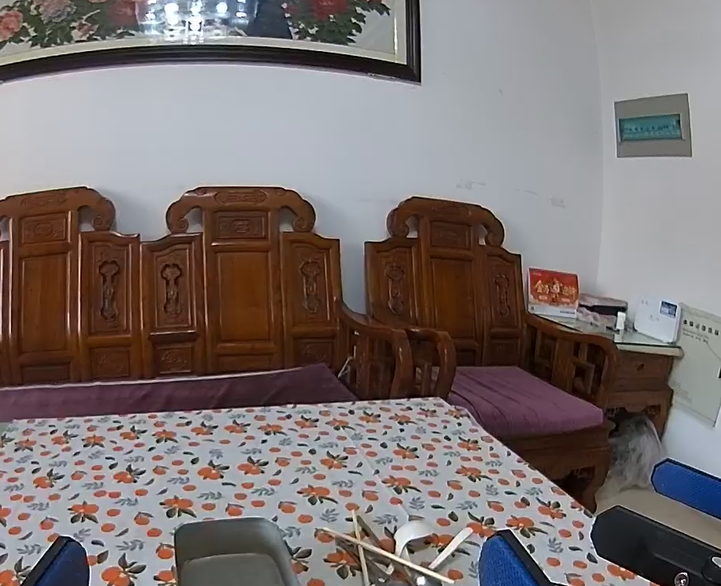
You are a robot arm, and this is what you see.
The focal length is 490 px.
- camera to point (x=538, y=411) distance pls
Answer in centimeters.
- It's 135.5 cm away.
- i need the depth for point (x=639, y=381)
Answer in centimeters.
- Looks like 168.3 cm.
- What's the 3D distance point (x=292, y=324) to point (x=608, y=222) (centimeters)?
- ~165.3 cm
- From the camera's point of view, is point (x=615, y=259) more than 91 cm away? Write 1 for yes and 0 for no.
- 1
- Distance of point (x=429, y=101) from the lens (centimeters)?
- That's 188.8 cm.
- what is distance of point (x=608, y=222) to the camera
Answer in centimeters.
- Approximately 219.3 cm.
